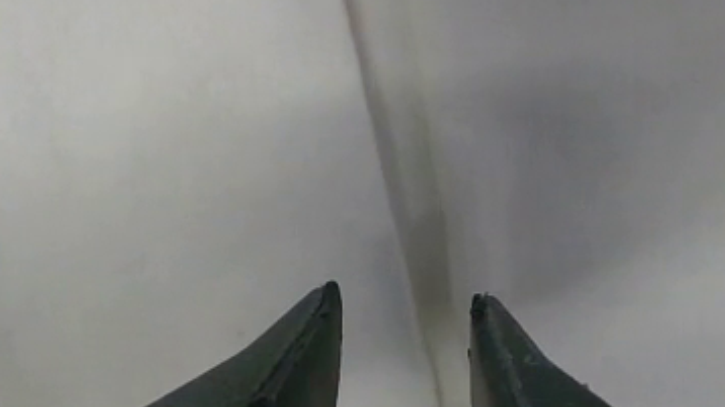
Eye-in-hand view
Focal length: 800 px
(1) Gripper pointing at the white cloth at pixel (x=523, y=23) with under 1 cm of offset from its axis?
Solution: no
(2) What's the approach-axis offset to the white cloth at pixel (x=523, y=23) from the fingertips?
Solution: about 58 mm
